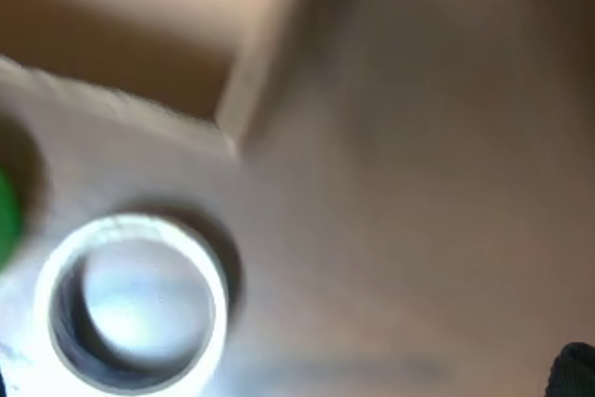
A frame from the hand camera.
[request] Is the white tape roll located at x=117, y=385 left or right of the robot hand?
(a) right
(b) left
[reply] b
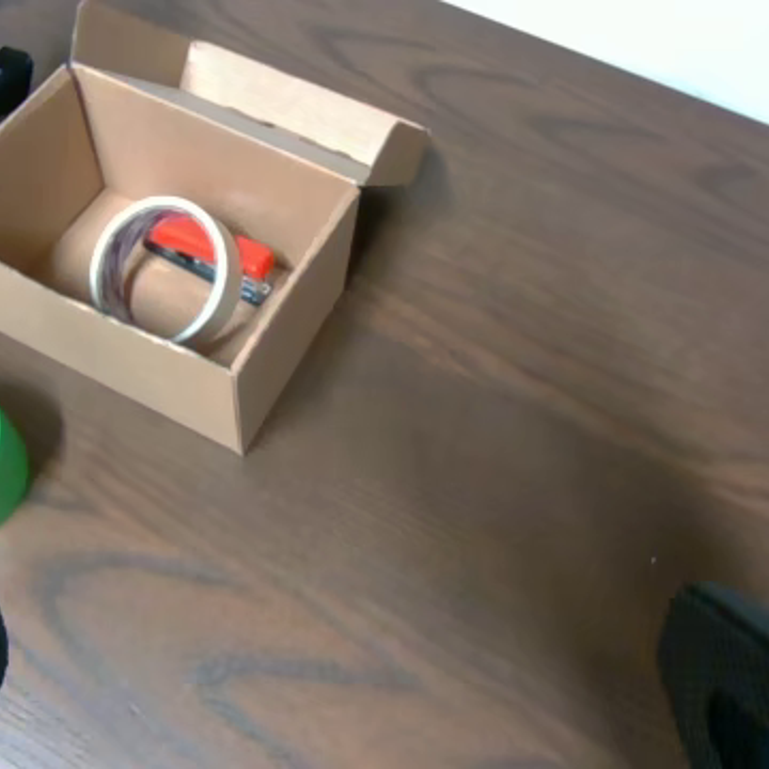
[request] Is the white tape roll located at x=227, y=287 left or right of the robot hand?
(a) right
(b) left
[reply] b
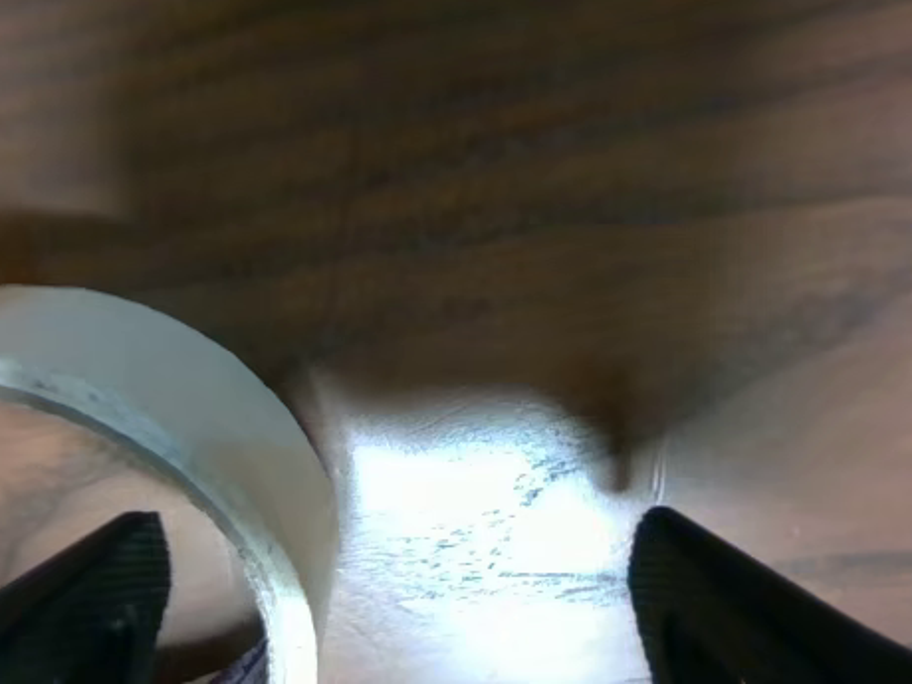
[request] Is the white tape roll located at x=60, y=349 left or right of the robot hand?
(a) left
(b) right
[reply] a
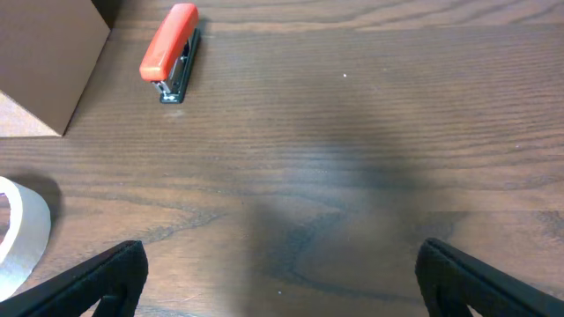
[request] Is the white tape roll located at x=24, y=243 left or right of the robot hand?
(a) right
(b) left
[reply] b
